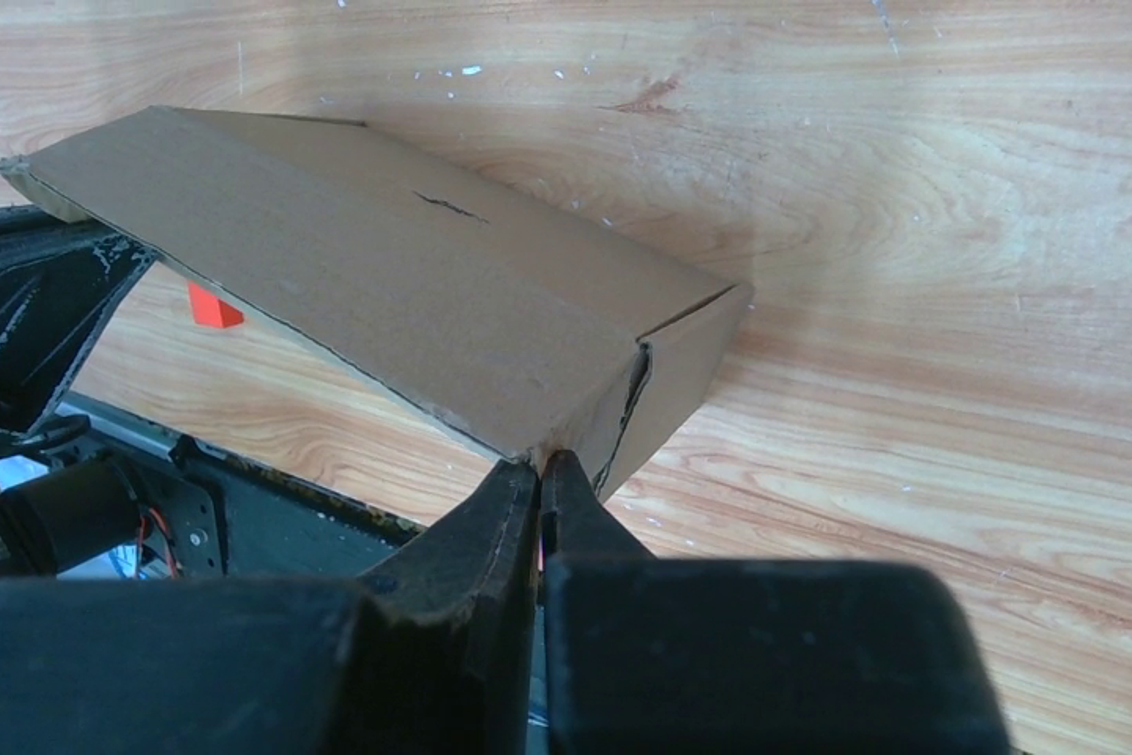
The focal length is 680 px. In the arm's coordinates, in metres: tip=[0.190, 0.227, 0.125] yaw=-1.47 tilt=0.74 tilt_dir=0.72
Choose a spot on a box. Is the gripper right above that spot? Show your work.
Box: at (541, 334)
Where the gripper would land: (702, 342)
Error right in the picture ~ -0.007 m
Error up in the picture ~ 0.025 m
Picture right, in the arm's axes = (cos(yaw), sin(yaw)) = (cos(-1.47), sin(-1.47)) = (0.101, -0.995)
Picture up, in the arm's axes = (-sin(yaw), cos(yaw)) = (0.995, 0.101)
Move = error right * picture right + error up * picture up = -0.007 * (0.101, -0.995) + 0.025 * (0.995, 0.101) = (0.024, 0.009) m
New position = tip + move = (0.190, 0.227) + (0.024, 0.009) = (0.214, 0.236) m
Length of the move = sqrt(0.024**2 + 0.009**2) = 0.026 m
Lined up (within 0.02 m)? 0.026 >= 0.02, so no
